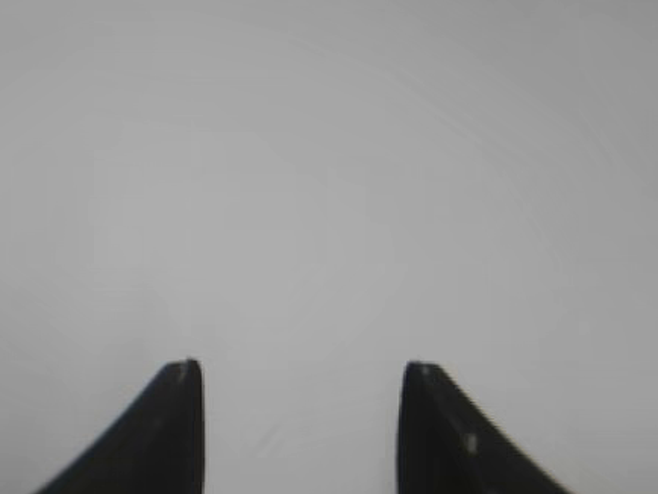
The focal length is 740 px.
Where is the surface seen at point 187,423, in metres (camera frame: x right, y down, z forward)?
(-0.019, 0.024, 0.100)

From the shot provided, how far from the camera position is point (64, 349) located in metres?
0.297

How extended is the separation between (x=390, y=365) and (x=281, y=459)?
0.071 metres

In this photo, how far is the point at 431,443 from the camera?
0.327 ft

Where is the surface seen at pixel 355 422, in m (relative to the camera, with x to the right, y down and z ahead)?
(0.011, 0.074, 0.320)

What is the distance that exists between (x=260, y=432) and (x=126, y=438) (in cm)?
22.0

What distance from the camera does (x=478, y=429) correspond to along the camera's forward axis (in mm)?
97

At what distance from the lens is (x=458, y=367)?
0.352 meters

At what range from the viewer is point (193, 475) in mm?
107

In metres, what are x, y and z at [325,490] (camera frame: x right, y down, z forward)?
(-0.002, 0.095, 0.297)

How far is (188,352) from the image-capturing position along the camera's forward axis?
31.3 cm

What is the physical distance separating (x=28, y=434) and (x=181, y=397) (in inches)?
7.84

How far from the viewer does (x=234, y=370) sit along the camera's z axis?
316mm

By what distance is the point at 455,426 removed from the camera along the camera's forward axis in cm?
9.6

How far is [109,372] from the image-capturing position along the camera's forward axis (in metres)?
0.297

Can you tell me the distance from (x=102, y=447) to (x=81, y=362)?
0.221 m
